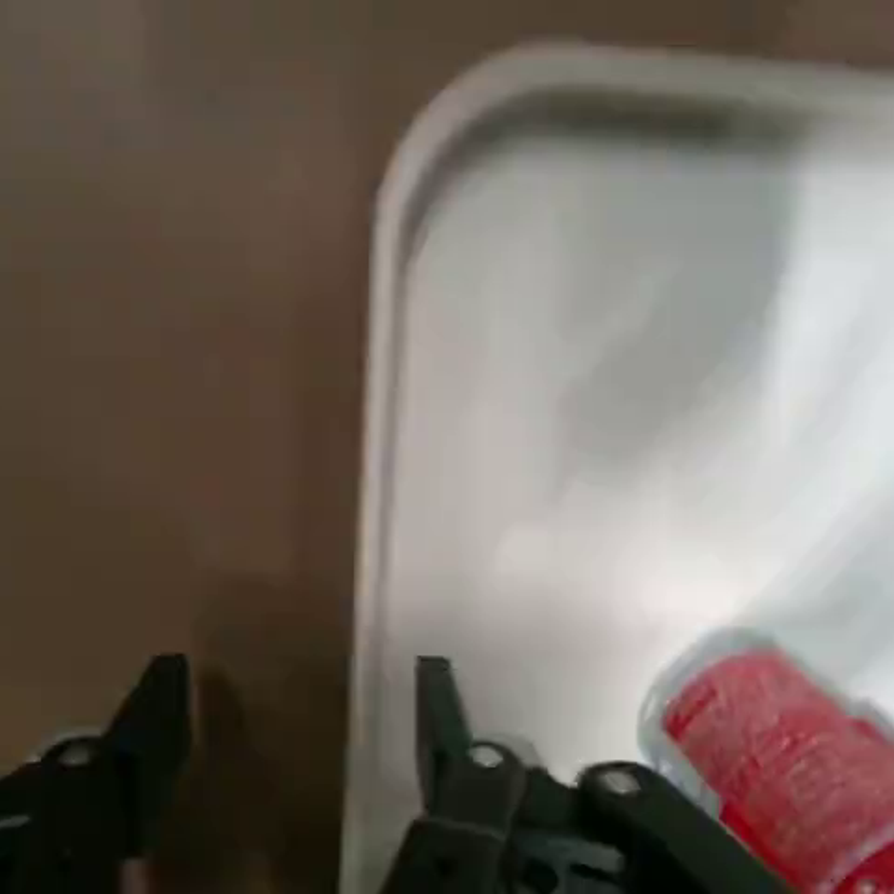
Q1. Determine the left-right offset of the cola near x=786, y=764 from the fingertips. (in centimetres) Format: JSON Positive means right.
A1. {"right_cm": 11.3}

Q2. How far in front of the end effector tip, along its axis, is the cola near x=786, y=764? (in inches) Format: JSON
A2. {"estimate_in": 0.5}

